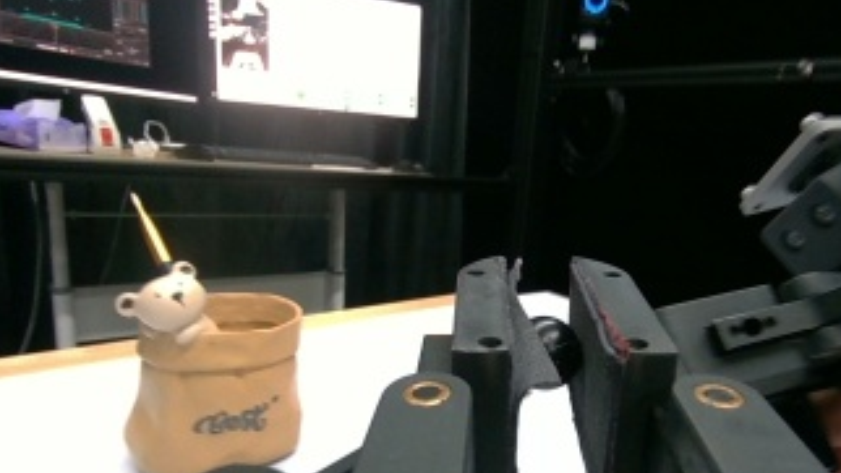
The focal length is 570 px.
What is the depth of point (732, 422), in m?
0.066
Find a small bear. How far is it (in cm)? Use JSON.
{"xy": [165, 304], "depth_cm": 24.5}
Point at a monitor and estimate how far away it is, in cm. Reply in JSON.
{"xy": [314, 45], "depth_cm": 173.2}
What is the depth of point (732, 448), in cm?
6.1
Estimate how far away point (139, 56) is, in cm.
149.2
